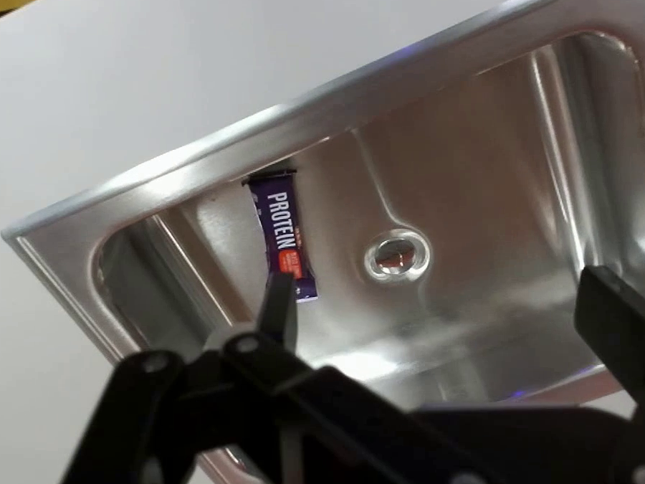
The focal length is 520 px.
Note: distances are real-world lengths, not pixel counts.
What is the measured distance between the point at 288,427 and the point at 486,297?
50.2 centimetres

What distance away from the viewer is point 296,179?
1.594 feet

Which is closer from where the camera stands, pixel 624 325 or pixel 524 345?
pixel 624 325

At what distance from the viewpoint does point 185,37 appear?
0.323m

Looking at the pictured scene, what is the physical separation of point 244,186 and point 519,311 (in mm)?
324

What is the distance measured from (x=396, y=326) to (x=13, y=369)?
1.197ft

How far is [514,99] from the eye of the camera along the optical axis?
446 mm

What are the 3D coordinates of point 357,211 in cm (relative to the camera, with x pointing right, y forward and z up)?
(3.5, 50.7, 2.9)

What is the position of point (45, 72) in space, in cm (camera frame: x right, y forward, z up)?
(-17.3, 33.1, 10.7)

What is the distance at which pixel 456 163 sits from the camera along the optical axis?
484 millimetres

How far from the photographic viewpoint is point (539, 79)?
43.0cm

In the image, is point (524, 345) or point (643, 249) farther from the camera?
point (524, 345)

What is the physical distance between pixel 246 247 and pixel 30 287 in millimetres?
188

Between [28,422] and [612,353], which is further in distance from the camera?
[28,422]

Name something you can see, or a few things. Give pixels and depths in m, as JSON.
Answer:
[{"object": "steel sink", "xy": [334, 114], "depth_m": 0.341}, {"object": "round drain", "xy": [397, 255], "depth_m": 0.534}, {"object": "candy bar", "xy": [280, 225], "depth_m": 0.486}]

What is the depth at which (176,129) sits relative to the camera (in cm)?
34.9

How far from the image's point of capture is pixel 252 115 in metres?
0.346

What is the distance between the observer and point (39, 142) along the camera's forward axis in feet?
1.153
